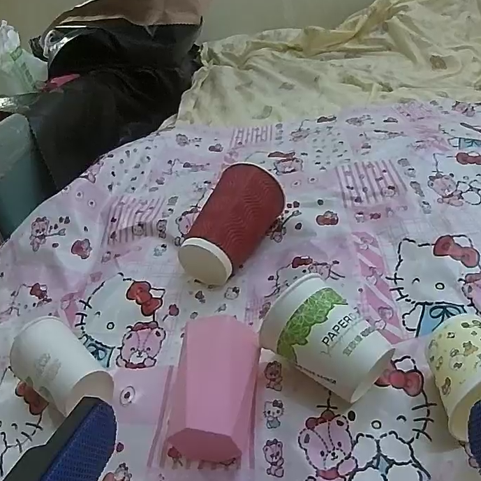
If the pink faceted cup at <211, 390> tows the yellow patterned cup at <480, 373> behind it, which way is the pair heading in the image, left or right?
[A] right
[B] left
B
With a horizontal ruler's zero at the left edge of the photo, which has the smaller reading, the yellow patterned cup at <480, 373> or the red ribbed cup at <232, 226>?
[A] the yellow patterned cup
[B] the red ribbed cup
B
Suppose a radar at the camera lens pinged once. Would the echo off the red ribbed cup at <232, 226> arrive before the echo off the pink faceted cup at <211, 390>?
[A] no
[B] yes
A
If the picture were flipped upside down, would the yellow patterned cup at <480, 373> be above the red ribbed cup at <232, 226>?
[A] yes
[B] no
A
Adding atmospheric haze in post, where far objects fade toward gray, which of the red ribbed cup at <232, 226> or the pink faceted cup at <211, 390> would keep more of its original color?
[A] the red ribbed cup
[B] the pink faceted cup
B
